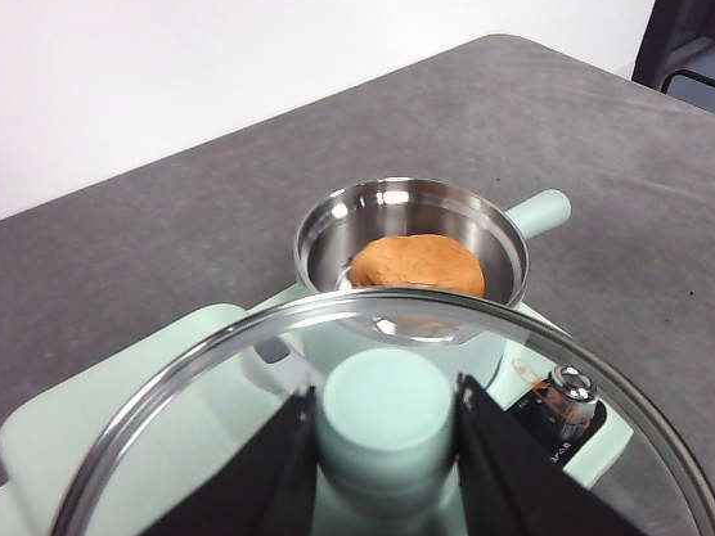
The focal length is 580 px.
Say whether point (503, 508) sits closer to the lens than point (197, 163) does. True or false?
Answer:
true
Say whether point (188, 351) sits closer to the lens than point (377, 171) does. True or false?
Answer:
true
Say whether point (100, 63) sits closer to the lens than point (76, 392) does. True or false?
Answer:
false
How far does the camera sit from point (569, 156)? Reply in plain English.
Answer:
The distance between the lens and point (569, 156) is 73.1 cm.
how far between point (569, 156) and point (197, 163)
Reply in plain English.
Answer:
In the real scene, point (569, 156) and point (197, 163) are separated by 46.0 cm, point to point.
